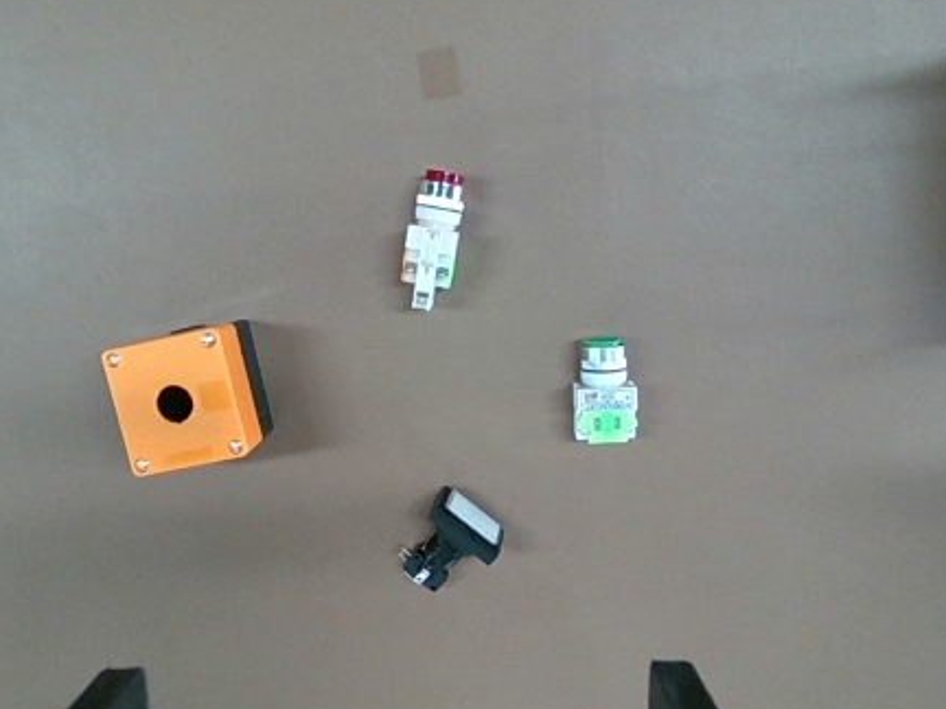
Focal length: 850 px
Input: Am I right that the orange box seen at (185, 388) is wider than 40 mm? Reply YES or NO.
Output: YES
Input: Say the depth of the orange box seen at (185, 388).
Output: about 49.2 cm
